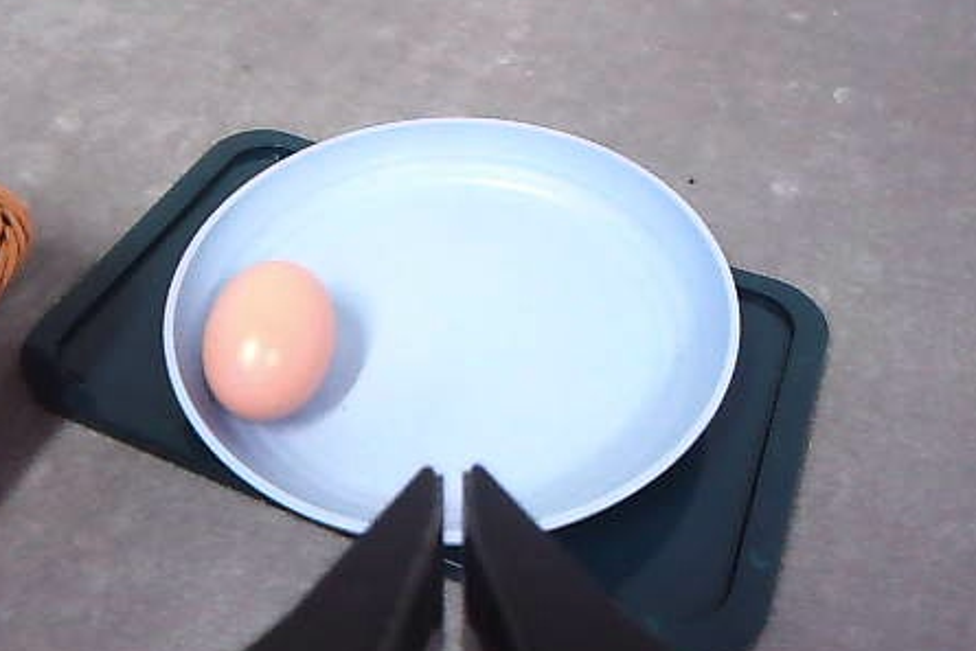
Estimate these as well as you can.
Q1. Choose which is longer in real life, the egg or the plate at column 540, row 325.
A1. plate

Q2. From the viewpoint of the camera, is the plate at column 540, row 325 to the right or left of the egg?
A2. right

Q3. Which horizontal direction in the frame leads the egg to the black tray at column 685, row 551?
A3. right

